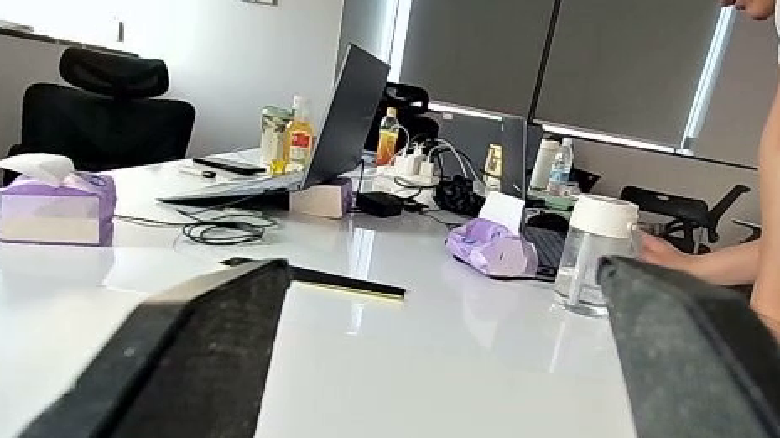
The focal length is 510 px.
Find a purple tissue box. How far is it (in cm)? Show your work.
Location: (71, 212)
Opposite edges: (56, 187), (56, 244)
Size in pixels = 244 - 187 = 57 px
Real size ≈ 6.2 cm
Depth = focal length · real size / size in pixels = 510 · 6.2 / 57 = 55.5 cm
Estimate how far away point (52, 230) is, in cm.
55.4
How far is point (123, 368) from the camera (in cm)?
6.0
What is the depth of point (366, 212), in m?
0.991
